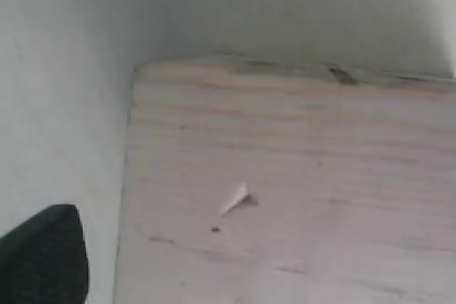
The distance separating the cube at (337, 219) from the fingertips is 3.1 cm.
